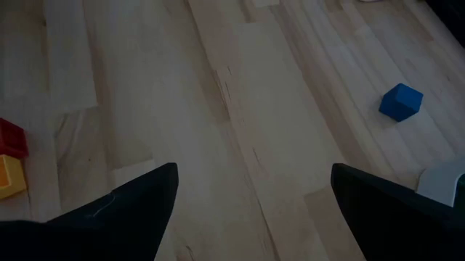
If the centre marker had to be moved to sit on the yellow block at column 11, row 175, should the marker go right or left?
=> Left
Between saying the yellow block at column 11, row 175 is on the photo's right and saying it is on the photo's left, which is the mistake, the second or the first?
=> The first
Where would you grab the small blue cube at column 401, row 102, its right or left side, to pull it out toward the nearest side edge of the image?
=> Right
